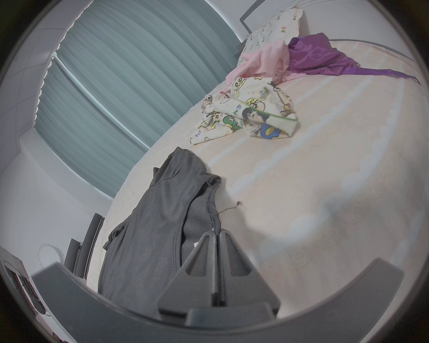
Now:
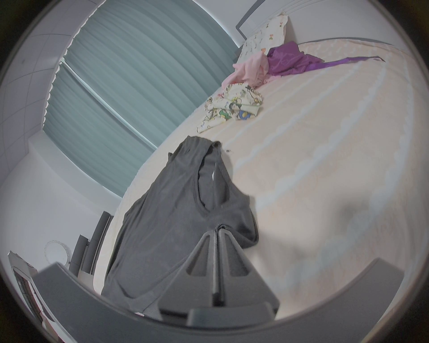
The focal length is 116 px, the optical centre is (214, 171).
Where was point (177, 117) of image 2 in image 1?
[171, 116]
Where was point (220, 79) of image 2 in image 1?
[220, 76]
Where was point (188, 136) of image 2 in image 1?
[178, 148]
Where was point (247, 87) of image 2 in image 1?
[270, 84]
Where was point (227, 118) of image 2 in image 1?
[235, 130]
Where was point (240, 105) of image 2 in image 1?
[266, 116]
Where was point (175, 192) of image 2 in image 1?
[155, 251]
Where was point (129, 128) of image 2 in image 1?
[120, 126]
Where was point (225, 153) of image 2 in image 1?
[236, 209]
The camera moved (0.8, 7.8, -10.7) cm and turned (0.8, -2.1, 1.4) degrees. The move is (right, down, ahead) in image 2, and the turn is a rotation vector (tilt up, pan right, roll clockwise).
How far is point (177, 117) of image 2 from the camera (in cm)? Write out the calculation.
Match in image 1: (171, 116)
Lens distortion: too large to triangulate
Estimated depth: about 146.0 cm
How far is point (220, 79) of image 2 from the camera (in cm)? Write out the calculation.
Match in image 1: (220, 76)
Lens distortion: too large to triangulate
Estimated depth: about 125.0 cm
